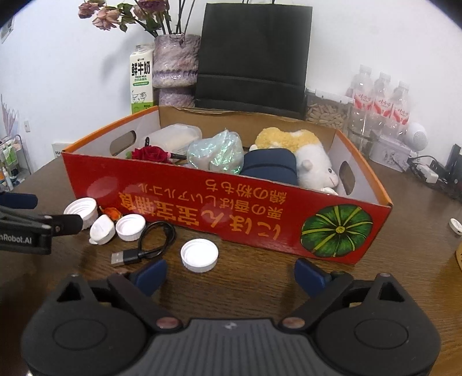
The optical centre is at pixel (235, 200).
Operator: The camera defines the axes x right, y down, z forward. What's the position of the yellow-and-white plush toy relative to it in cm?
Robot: 10.1, -4.3, 24.5
